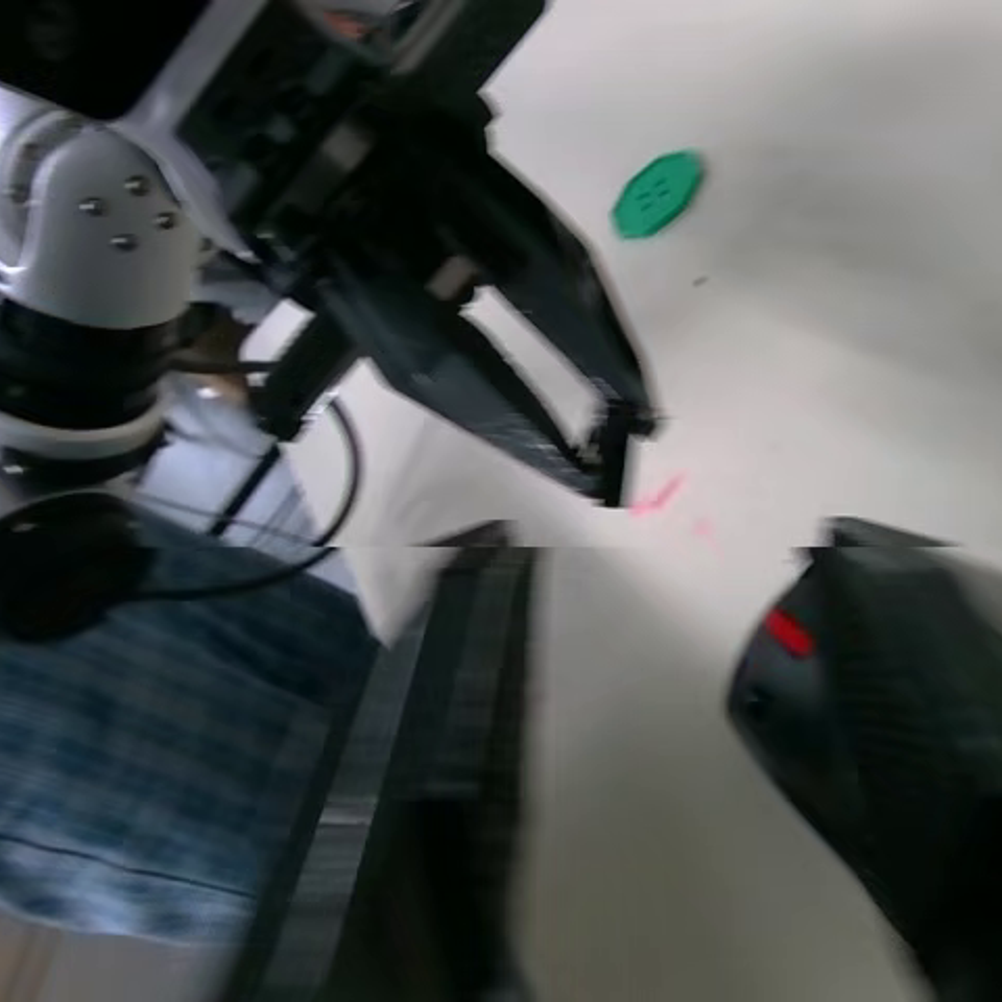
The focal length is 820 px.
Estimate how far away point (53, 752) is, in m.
0.564
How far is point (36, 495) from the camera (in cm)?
25.9
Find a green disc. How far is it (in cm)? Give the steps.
Location: (658, 197)
Endpoints: (618, 229), (701, 159)
Size in pixels = √((701 − 618)² + (229 − 159)²) = 109 px
True size ≈ 4.6 cm
Depth = focal length × true size ÷ size in pixels = 820 × 4.6 ÷ 109 = 34.6 cm
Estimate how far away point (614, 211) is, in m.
0.379
